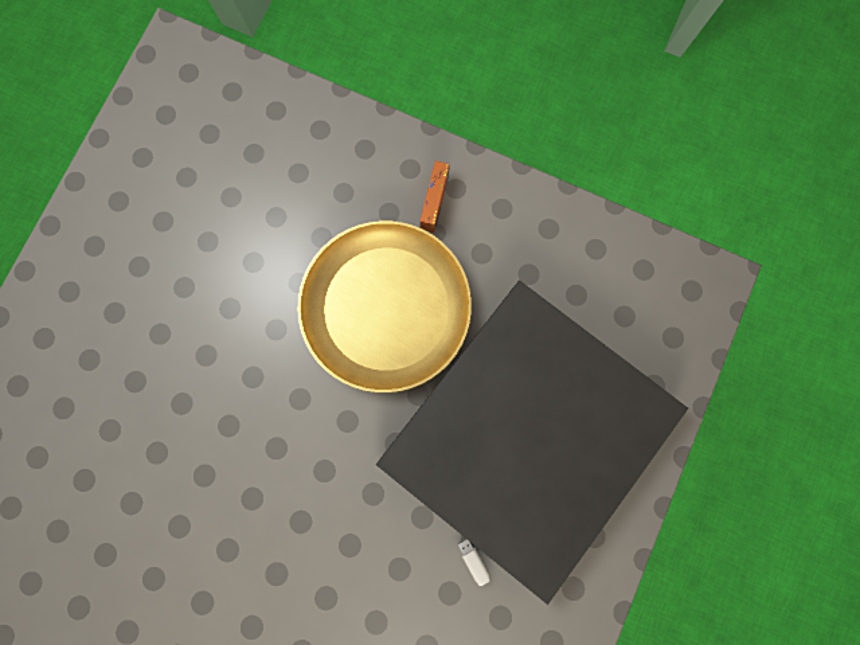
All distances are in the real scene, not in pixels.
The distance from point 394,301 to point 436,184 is 0.132 meters.
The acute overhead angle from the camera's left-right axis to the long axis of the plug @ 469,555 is 61°.
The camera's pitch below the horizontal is 83°.
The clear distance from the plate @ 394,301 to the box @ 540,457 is 0.004 meters.
